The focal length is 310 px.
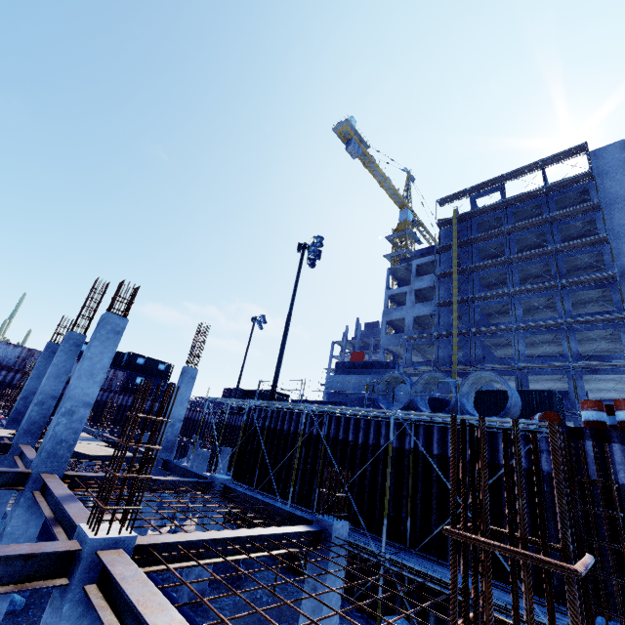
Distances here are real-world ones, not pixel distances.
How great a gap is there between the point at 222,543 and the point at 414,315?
38.5 meters

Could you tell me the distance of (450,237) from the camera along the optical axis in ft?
137

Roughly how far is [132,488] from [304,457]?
10.2m

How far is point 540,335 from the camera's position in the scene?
30.6 metres

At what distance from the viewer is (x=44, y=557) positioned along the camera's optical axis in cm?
386

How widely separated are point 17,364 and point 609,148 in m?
64.3

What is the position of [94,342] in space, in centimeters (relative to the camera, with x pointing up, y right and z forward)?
(-81, -595, 852)

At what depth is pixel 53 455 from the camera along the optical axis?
7.58 metres

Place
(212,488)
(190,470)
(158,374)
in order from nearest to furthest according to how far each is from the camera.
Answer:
(212,488)
(190,470)
(158,374)

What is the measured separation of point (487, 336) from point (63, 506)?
36.6 m

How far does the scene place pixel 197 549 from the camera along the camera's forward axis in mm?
5191

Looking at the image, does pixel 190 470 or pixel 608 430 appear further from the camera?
pixel 190 470

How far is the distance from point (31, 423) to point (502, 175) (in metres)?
47.7

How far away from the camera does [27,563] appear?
3750 millimetres

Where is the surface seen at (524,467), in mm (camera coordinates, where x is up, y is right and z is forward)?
(-4334, 5947, 8750)

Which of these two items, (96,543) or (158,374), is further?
(158,374)

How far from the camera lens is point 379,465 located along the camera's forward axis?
38.0ft

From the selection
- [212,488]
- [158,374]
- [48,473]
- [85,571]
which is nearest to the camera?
[85,571]

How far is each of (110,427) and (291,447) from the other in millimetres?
23914

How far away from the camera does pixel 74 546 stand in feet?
13.3

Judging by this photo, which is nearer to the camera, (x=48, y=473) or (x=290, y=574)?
(x=48, y=473)

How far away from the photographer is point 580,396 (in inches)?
1052

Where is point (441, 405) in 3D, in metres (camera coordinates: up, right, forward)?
(-4.22, 5.86, 14.16)
